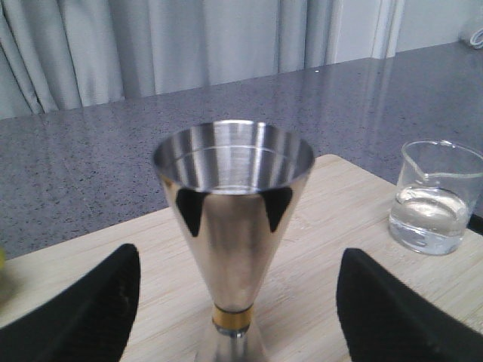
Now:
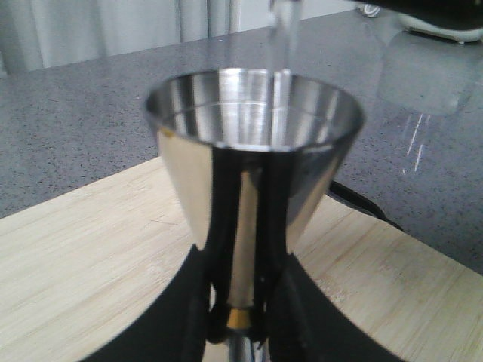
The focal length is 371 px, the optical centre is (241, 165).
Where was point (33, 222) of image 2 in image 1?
[155, 226]
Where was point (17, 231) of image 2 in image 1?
[141, 234]
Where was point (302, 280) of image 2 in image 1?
on the gripper
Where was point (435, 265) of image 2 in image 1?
out of view
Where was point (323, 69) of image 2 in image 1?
[431, 98]
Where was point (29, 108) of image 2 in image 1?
[145, 128]
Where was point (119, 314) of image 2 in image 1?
hidden
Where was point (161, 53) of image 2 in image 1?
[259, 83]
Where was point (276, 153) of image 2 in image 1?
moved
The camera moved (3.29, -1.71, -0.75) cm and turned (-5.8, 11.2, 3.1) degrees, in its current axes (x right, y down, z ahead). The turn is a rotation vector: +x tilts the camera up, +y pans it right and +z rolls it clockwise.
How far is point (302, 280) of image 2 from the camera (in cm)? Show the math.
In image 1: it moves with the camera, so can't triangulate
Estimated depth ≈ 8.6 cm
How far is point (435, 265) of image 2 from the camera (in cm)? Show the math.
In image 1: out of view, so can't triangulate
Estimated depth ≈ 24.9 cm
